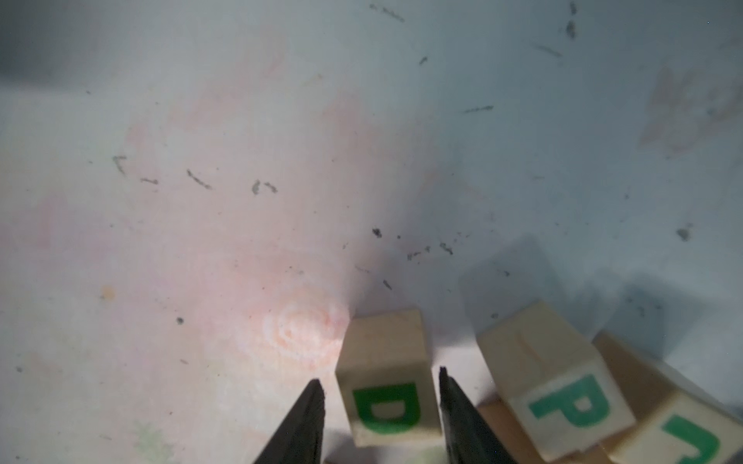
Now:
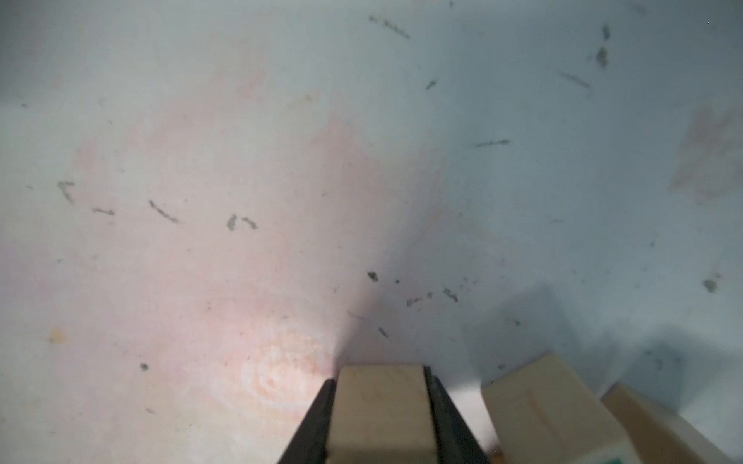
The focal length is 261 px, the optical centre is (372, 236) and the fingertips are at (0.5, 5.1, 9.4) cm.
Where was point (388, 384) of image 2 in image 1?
[389, 324]
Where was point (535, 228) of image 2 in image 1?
[518, 185]
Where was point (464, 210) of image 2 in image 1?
[455, 170]
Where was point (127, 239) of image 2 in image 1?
[169, 205]
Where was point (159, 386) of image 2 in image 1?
[192, 338]
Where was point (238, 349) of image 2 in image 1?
[260, 303]
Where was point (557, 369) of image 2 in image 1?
[544, 313]
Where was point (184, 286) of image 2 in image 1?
[215, 246]
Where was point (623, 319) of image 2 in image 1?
[604, 269]
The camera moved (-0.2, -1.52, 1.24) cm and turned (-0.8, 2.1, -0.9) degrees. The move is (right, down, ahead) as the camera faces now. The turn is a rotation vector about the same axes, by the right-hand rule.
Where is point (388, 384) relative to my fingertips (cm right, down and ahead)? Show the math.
In image 1: (389, 324)
Lens distortion: small
With the camera's turn undone = (389, 324) rotated by (0.8, -2.1, 0.9) degrees = (378, 320)
Parallax in y = 320 - 384 = -64 px
Pixels from centre = 320 - 236 = 84 px
Depth = (focal length * move down - pixels from centre * move ahead) / parallax = (261 * (-1.52) - 84 * 1.24) / (-64) = (-396.72 - 104.16) / (-64) = -500.88 / (-64) = 7.8 cm
Right of the camera ~ 0.5 cm
Down from the camera ~ 4.1 cm
From the fingertips = (right, down, depth) - fingertips = (0.5, 4.1, 7.8) - (0.5, 5.1, 9.4) = (0.0, -1.0, -1.6) cm
Between the fingers? maybe
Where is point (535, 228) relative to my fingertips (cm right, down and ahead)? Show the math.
In image 1: (518, 185)
Lens distortion: small
With the camera's turn undone = (518, 185) rotated by (0.8, -2.1, 0.9) degrees = (507, 184)
Parallax in y = 184 - 228 = -44 px
Pixels from centre = 184 - 236 = -52 px
Depth = (focal length * move down - pixels from centre * move ahead) / parallax = (261 * (-1.52) - (-52) * 1.24) / (-44) = (-396.72 - (-64.48)) / (-44) = -332.24 / (-44) = 7.6 cm
Right of the camera = (x - centre x) * depth / focal length = (535 - 372) * 7.6 / 261 = 4.7 cm
Down from the camera = (y - centre y) * depth / focal length = (228 - 236) * 7.6 / 261 = -0.2 cm
From the fingertips = (right, down, depth) - fingertips = (4.7, -0.2, 7.6) - (0.5, 5.1, 9.4) = (4.2, -5.3, -1.8) cm
Between the fingers? no
